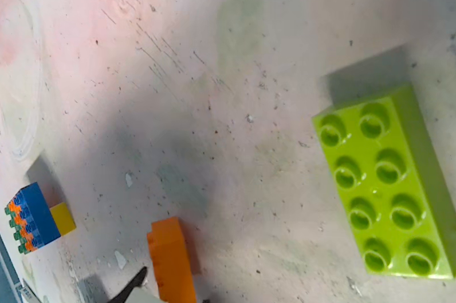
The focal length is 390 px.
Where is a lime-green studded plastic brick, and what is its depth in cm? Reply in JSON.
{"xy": [375, 141], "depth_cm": 13.8}
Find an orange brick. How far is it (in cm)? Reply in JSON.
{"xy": [165, 236], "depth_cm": 27.8}
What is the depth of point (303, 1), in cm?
16.6
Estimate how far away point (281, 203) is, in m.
0.208
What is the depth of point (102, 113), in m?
0.334
